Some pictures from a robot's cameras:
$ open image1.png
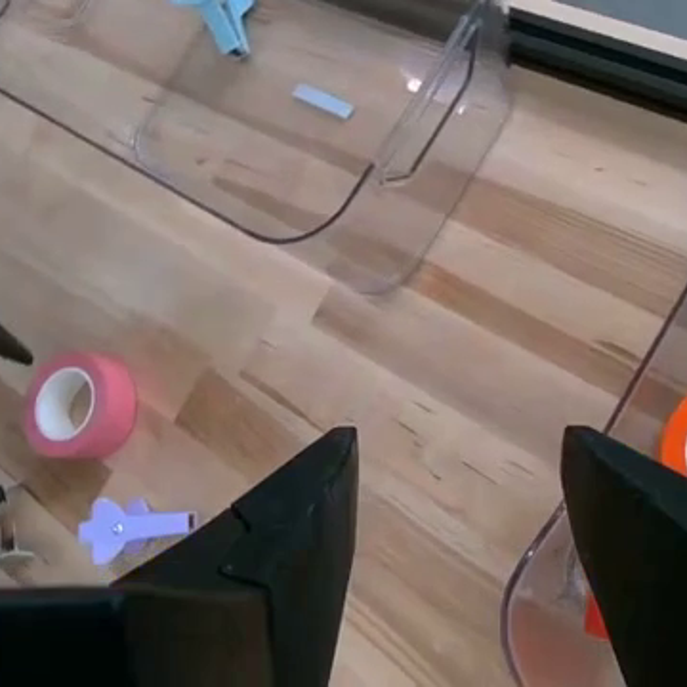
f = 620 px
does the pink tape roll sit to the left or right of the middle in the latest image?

Left.

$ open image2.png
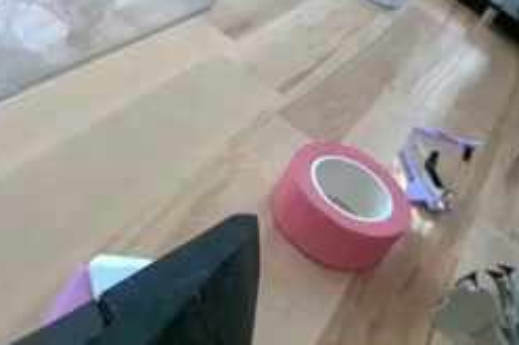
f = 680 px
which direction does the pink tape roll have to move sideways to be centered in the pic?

Left.

